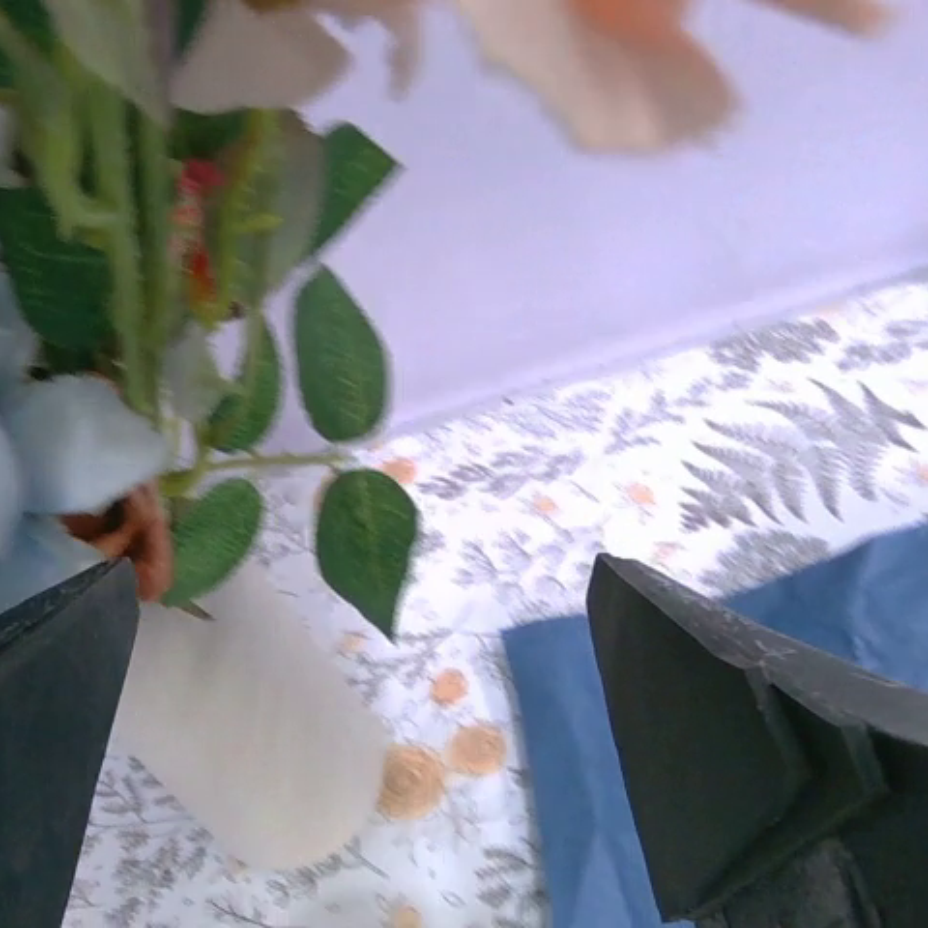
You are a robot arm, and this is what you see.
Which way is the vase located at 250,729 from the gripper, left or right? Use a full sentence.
Aligning the TCP with the vase located at 250,729 requires a shift to the left.
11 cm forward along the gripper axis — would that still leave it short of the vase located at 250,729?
No
